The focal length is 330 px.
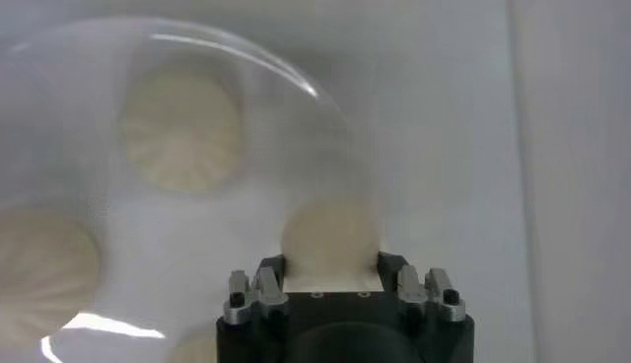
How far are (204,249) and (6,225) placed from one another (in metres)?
0.119

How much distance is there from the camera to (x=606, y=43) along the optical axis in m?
0.354

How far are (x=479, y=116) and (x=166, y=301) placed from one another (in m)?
0.326

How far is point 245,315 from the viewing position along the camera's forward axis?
143mm

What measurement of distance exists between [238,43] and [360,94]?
0.358 feet

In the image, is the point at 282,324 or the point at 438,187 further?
the point at 438,187

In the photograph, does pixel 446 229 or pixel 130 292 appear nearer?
pixel 130 292

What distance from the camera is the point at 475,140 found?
32.5 cm

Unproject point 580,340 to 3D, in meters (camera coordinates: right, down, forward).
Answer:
(0.281, 0.164, 0.345)

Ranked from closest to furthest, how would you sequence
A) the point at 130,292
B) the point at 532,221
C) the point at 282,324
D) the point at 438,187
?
1. the point at 282,324
2. the point at 130,292
3. the point at 438,187
4. the point at 532,221

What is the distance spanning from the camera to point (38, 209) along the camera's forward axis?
0.206 m

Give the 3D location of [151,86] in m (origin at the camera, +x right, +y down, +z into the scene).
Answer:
(-0.115, -0.070, 0.223)

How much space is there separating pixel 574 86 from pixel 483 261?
0.208 meters

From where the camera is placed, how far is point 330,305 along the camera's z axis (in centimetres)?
15.3

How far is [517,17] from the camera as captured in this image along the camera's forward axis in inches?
13.22

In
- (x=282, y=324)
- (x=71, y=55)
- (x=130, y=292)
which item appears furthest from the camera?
(x=130, y=292)

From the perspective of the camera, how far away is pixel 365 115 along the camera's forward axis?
286 millimetres

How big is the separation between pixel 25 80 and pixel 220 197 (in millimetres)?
137

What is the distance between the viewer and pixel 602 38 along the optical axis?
0.352 metres

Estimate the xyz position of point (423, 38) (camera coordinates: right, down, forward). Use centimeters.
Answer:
(9.9, -14.0, 30.4)

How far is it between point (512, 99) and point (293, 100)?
9.53 inches

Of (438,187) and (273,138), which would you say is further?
(438,187)

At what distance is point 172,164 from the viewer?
23.2 centimetres
